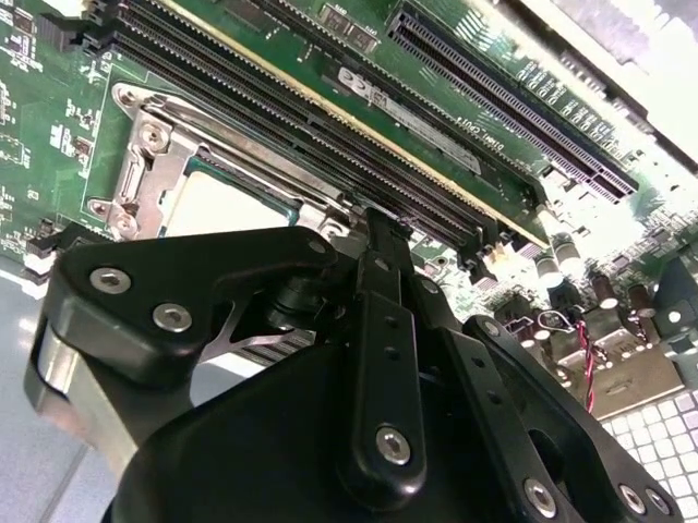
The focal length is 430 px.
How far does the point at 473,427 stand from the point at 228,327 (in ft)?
0.180

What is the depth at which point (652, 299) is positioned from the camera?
0.169 meters

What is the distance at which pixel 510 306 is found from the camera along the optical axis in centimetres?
18.2

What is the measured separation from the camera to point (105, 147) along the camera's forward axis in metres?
0.154

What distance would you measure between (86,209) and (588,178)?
0.186 meters

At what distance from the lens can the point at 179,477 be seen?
2.08 inches

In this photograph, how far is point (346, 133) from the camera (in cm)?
13.5

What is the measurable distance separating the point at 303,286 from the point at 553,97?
0.293 feet

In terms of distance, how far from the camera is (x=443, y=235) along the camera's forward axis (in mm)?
157

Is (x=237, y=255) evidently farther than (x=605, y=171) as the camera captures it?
No

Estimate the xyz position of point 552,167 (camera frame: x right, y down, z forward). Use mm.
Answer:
(66, -30, 138)

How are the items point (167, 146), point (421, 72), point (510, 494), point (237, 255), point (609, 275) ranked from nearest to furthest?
1. point (510, 494)
2. point (237, 255)
3. point (421, 72)
4. point (167, 146)
5. point (609, 275)

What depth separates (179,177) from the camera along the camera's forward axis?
0.491ft

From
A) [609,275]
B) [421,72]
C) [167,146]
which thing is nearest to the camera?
[421,72]

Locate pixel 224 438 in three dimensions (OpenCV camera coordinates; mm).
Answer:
(-17, 25, 60)

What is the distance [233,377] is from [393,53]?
0.602ft

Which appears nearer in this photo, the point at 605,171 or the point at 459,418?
the point at 459,418

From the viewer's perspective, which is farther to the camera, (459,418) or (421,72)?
(421,72)

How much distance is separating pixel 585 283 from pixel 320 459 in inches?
5.80

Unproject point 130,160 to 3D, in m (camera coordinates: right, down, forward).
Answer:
(-0.076, -0.034, 0.149)

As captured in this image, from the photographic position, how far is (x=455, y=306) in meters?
0.189

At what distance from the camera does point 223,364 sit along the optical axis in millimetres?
234
